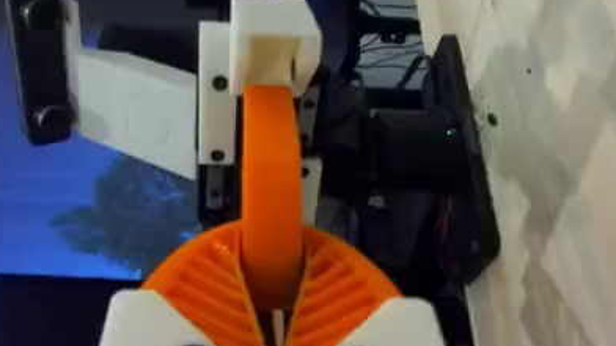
Please verify whether the lens is less than 95 cm from point (87, 327).
A) Yes
B) No
B

Point (291, 195) to point (41, 222), how far?
A) 258.7 cm
B) 75.3 cm
C) 479.7 cm
D) 139.5 cm
A

How far back from the lens is point (41, 222)?
A) 882.1 cm
B) 246.9 cm
C) 466.7 cm
B

From the camera, how far is point (35, 301)?
A) 151.3 cm
B) 15.0 cm
C) 32.3 cm
D) 70.0 cm
A

Is point (476, 82) farther from the camera than point (579, 62)?
A) No
B) Yes
B

Depth estimate for point (291, 195), please.
A) 17.8 cm
B) 11.7 cm
A

